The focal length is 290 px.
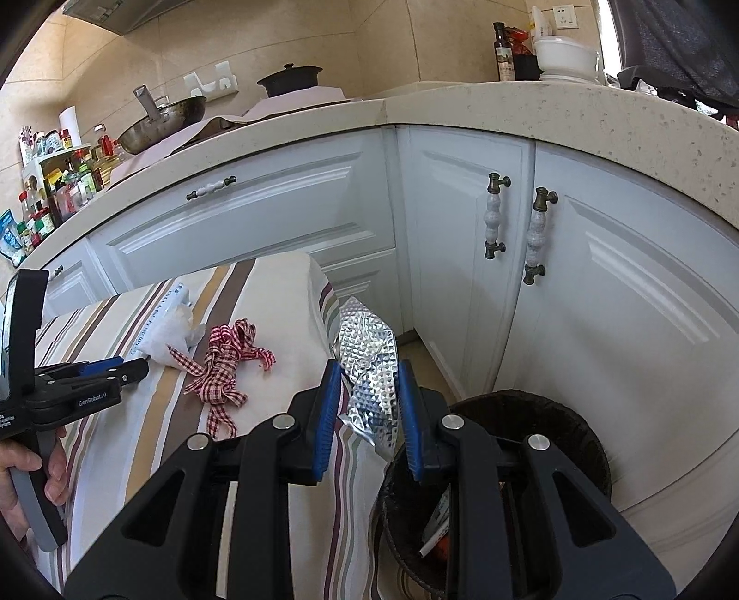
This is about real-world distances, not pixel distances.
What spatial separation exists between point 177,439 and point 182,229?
554mm

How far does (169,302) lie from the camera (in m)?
0.249

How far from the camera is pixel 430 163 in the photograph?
1.584 feet

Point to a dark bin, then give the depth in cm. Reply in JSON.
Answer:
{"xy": [568, 429], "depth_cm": 27.5}

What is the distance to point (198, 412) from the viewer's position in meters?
0.165

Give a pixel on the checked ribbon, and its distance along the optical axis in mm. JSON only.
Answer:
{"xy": [227, 364], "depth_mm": 178}

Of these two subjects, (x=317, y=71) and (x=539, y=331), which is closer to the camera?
(x=539, y=331)

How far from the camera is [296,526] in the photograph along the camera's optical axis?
10.9 centimetres

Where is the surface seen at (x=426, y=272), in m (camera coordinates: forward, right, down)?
(0.683, 0.138, -0.062)

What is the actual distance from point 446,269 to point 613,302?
1.236 feet

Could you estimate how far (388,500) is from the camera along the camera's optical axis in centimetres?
25.0

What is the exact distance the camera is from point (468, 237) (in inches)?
17.61

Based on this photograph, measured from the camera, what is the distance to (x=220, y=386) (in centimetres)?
16.3

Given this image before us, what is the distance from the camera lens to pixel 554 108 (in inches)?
6.65

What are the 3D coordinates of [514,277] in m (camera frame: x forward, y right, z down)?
(0.362, 0.202, -0.029)

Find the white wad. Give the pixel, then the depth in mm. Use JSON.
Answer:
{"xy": [172, 334], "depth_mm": 191}

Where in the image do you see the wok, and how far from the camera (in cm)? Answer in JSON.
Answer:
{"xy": [161, 123], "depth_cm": 51.0}

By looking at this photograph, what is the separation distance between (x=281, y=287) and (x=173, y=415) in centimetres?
16.7

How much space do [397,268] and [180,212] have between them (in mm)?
583

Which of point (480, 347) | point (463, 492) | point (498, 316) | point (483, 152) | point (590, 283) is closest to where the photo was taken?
point (463, 492)

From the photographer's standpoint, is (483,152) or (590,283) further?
(483,152)
